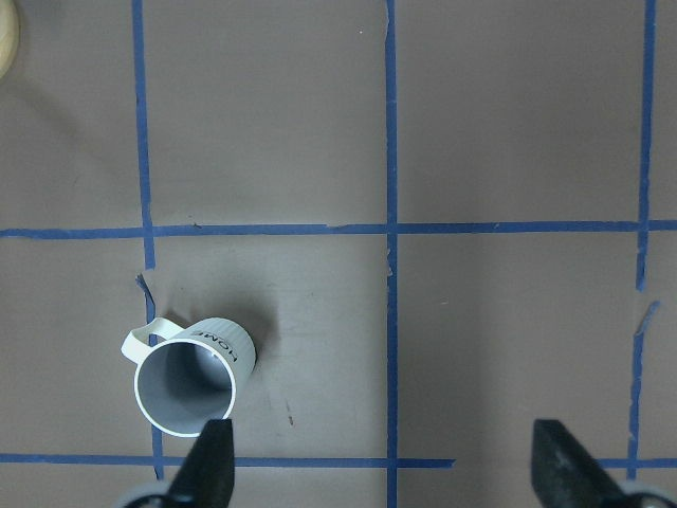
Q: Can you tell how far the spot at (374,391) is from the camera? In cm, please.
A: The spot at (374,391) has a depth from the camera of 49.7 centimeters.
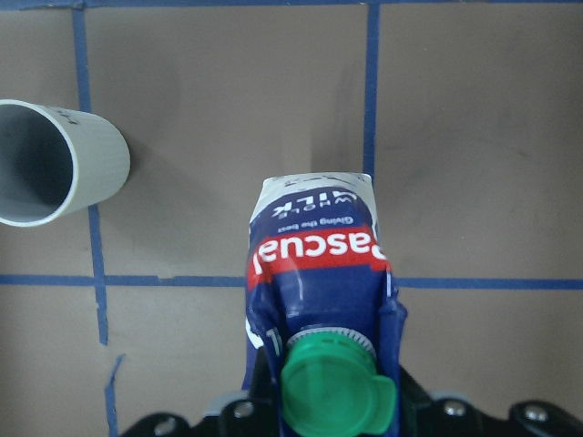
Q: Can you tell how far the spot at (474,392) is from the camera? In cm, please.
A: The spot at (474,392) has a depth from the camera of 40.0 centimeters.
